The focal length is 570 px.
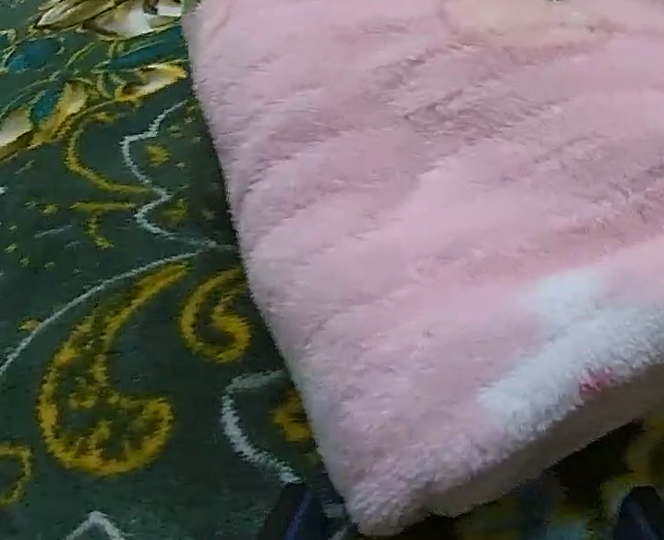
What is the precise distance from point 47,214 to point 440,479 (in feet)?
0.529

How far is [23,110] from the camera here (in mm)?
232

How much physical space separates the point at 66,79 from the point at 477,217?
0.776 ft

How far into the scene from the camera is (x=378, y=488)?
3.33 inches

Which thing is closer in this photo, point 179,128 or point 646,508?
point 646,508

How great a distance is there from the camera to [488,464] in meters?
0.078

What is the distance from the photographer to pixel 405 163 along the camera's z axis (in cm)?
10.6

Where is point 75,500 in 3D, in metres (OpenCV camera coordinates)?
(-0.064, 0.050, 0.117)

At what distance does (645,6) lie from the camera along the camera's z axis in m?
0.132

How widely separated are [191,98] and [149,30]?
9.5 centimetres

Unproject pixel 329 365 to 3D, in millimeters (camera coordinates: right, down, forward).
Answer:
(-1, 16, 92)

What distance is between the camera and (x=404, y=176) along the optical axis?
0.105 m

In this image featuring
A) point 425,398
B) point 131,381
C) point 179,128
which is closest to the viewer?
point 425,398

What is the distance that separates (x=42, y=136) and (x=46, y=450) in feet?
0.466

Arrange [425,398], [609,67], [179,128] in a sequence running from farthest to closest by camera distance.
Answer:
[179,128]
[609,67]
[425,398]

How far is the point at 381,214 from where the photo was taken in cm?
10.1

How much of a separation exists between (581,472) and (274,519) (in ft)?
0.234

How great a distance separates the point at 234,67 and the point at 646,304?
100mm

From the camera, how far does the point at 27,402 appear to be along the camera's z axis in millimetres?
133

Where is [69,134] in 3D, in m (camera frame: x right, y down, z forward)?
(-0.109, -0.056, 0.209)

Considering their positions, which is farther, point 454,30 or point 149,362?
point 149,362

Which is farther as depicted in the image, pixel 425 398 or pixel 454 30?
pixel 454 30

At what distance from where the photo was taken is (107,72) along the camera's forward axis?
0.806 feet
